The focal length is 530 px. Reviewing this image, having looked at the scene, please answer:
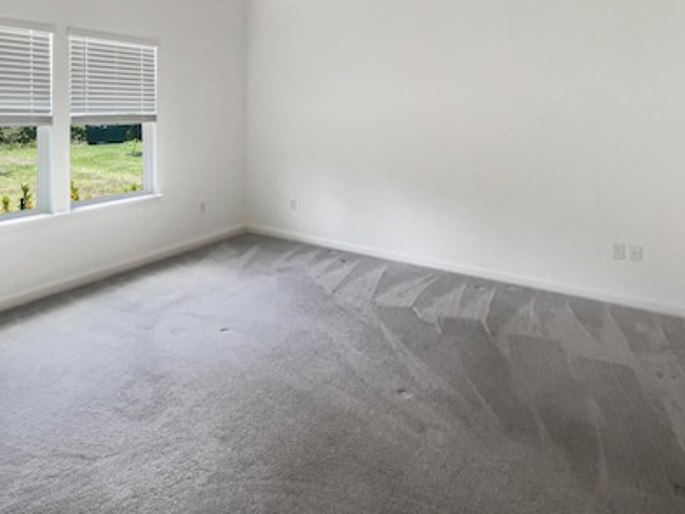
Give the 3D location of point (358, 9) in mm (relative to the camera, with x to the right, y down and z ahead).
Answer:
(142, -2336, 4813)

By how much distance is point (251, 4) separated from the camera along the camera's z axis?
17.6ft

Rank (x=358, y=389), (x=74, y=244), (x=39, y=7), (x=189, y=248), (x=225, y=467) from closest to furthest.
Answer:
(x=225, y=467)
(x=358, y=389)
(x=39, y=7)
(x=74, y=244)
(x=189, y=248)

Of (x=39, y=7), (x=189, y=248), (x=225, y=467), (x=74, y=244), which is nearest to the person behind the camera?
(x=225, y=467)

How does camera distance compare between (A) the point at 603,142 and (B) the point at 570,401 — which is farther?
(A) the point at 603,142

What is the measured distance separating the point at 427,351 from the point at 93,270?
2.71 m

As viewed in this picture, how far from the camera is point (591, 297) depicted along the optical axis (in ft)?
14.1

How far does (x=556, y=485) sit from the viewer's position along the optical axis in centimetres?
224

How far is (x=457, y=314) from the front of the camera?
3921 mm

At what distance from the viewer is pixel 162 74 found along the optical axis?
4.56m

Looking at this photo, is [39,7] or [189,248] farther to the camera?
[189,248]

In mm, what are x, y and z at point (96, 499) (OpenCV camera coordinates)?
(-897, 871, 1926)

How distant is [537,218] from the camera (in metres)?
4.42

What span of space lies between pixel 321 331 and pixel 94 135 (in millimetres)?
2572

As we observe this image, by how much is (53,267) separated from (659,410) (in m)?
3.87

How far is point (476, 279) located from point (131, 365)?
2.90 meters

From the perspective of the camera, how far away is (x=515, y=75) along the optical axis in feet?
14.0

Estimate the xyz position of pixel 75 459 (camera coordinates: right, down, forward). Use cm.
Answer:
(-109, 82, 213)

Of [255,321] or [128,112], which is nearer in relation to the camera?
[255,321]

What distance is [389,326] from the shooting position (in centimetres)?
364

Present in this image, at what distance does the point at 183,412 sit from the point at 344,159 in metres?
3.29

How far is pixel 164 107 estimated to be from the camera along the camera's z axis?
4.63 meters

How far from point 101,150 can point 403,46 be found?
9.32 feet
